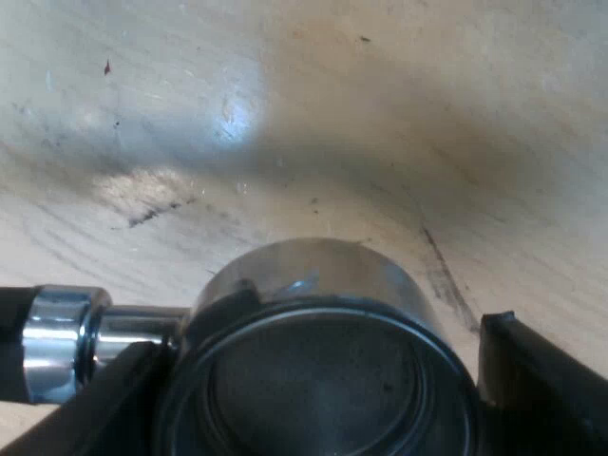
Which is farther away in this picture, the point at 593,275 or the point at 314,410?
point at 593,275

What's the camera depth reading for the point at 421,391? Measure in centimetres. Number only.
12

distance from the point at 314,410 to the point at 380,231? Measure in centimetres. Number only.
14

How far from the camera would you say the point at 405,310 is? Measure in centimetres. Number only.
10

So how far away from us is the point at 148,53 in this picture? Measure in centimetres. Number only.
23

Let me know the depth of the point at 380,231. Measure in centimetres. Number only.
26

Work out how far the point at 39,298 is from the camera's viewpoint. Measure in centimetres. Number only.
12

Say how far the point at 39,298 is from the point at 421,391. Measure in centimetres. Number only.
8

